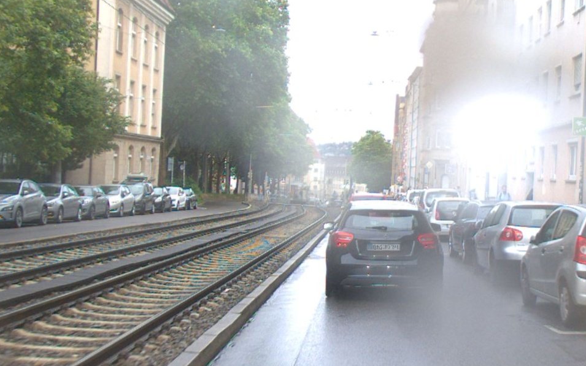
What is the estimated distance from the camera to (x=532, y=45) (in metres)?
41.7

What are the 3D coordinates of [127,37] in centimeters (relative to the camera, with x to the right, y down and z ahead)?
(-1091, -922, 6712)

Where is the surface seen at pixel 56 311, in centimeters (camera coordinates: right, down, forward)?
(-280, 145, 1210)

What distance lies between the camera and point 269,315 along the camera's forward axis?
12233 millimetres

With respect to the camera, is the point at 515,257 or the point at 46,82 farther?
the point at 46,82

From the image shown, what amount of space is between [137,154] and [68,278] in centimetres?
5588

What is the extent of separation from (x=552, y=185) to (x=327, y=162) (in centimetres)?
2368

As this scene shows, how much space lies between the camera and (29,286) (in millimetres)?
15455

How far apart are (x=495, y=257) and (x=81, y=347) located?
8885 mm

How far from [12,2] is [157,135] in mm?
47059

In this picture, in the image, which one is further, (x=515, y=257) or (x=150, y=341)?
(x=515, y=257)

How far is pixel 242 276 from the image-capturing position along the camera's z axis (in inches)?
704

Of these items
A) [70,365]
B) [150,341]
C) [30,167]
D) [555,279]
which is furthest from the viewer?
[30,167]

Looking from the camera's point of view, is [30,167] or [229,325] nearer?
[229,325]

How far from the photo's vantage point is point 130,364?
889cm

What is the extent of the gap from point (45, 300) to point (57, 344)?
338 centimetres

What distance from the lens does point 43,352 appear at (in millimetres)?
9707

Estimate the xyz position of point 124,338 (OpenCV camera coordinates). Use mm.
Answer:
(-1780, 1571, 10703)

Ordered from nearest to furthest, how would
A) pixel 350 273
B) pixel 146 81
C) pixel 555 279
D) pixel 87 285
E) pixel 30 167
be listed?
pixel 555 279, pixel 350 273, pixel 87 285, pixel 30 167, pixel 146 81

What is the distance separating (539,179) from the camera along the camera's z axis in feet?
128

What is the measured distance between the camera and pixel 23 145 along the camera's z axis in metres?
46.3

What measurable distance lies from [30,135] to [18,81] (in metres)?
2.55

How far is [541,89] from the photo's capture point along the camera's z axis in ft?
129
